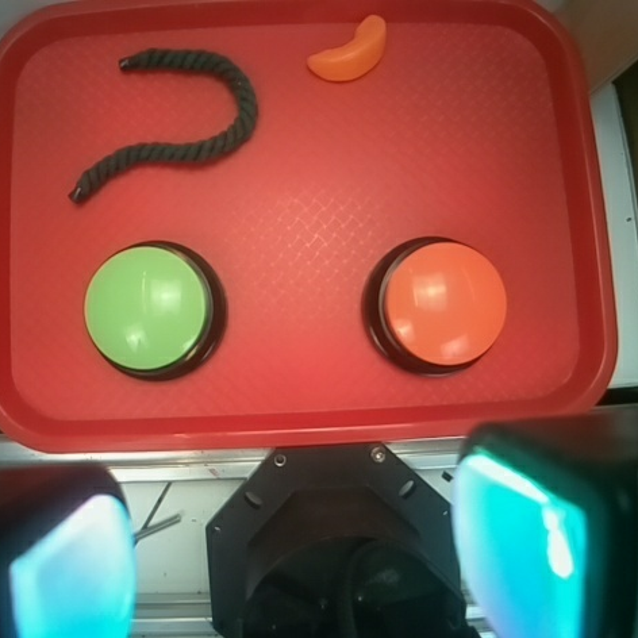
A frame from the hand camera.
Prompt: How much is the width of the green button at (150, 311) (cm)?
Response: 7.1 cm

Prompt: What distance is there between the green button at (150, 311) and the orange crescent at (349, 56) (cm)?
Response: 20.9 cm

Prompt: I'd like to know which is nearer the camera: the orange crescent at (349, 56) or the green button at (150, 311).
Response: the green button

Prompt: What's the depth of the orange button at (441, 303) in this frame (cm)?
Response: 25.4 cm

